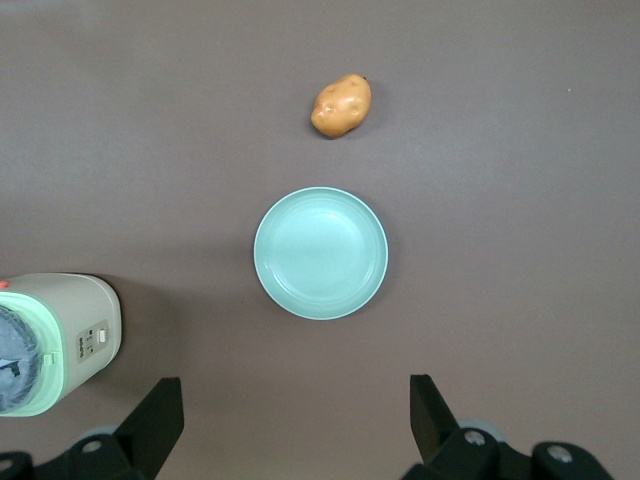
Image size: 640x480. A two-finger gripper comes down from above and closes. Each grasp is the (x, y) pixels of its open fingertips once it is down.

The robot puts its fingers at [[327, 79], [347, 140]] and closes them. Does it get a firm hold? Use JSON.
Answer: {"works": true}

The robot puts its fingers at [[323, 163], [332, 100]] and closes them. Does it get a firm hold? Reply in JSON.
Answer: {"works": false, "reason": "finger_hits_object"}

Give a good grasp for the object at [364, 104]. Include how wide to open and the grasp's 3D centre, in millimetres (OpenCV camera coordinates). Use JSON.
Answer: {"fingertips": [[327, 81], [356, 135]], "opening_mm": 86, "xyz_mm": [25, -188, 546]}

